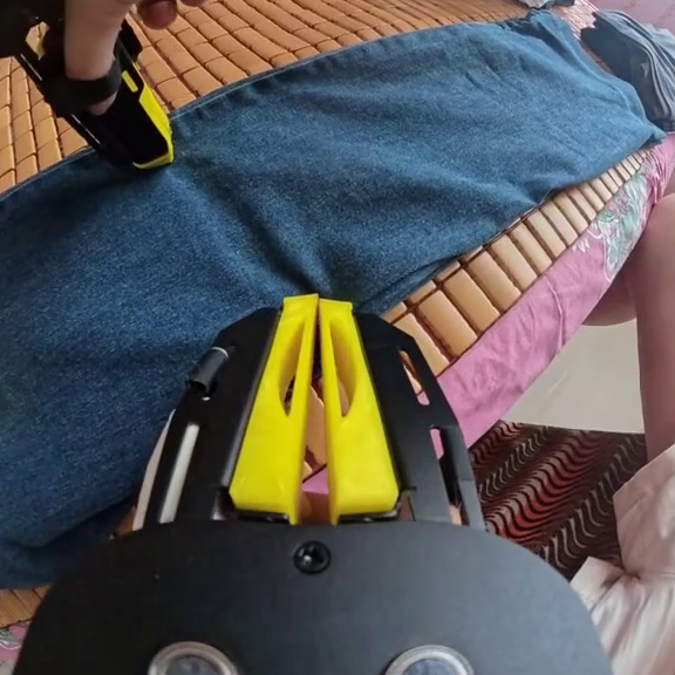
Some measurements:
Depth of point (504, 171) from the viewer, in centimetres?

22.3 centimetres, roughly.

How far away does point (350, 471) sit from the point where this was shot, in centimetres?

The depth is 7.0 centimetres.

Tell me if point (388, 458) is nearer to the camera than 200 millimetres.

yes

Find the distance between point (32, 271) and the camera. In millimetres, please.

Looks like 159 millimetres.

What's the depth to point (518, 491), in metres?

I'd estimate 0.409 metres.

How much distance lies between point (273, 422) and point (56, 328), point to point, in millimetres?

roughly 175 millimetres

